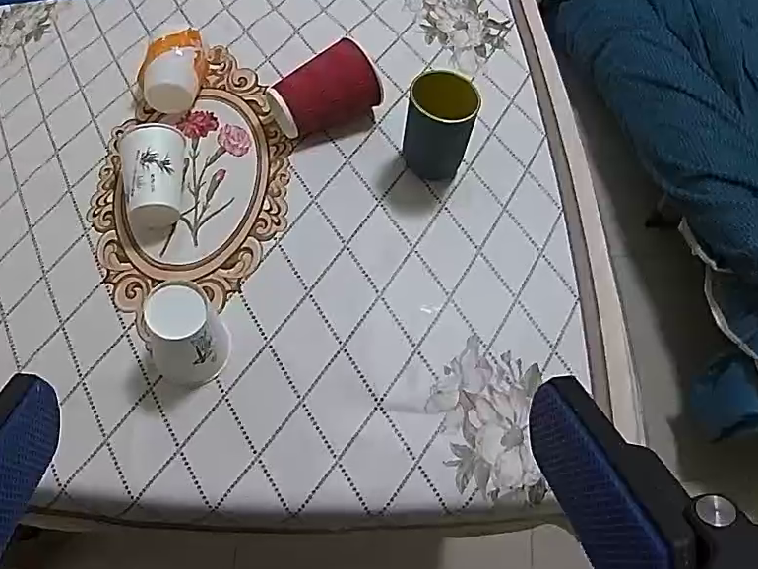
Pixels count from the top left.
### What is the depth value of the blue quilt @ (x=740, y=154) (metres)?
about 1.084 metres

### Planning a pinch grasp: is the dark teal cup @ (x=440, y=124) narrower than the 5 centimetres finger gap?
no

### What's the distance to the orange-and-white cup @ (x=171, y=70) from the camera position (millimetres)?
about 687 millimetres

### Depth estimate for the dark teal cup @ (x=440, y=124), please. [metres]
about 0.580 metres

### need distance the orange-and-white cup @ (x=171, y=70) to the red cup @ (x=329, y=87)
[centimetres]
about 18.5 centimetres

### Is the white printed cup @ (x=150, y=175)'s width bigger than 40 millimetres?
yes

